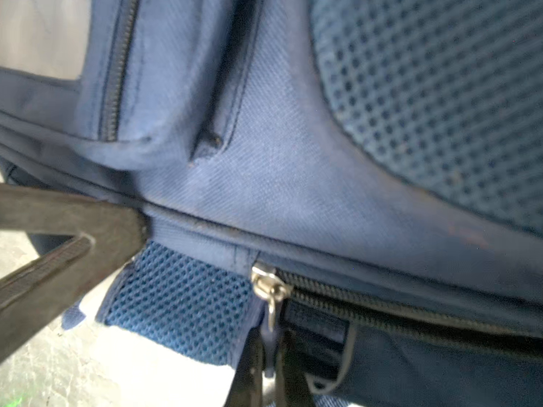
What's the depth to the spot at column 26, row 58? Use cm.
10 cm
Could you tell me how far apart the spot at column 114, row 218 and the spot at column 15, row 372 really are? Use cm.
27 cm
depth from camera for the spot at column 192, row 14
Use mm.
53 mm
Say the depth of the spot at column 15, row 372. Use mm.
223 mm
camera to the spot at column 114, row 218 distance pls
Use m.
0.08 m
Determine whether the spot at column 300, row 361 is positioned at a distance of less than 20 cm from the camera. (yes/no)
yes
